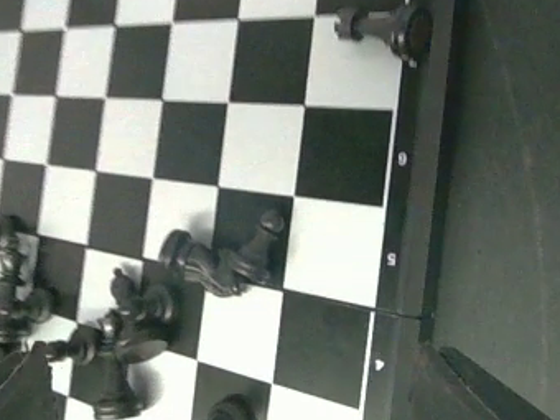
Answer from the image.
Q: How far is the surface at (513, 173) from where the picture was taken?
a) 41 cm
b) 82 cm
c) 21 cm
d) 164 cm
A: c
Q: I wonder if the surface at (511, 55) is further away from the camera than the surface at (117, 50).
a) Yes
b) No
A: b
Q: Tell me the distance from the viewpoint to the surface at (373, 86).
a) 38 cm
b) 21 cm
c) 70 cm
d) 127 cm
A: b
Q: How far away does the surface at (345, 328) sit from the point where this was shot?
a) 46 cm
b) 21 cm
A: b
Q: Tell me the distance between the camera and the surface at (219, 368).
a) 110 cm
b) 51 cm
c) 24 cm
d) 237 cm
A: c
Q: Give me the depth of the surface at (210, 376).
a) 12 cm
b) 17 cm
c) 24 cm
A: c
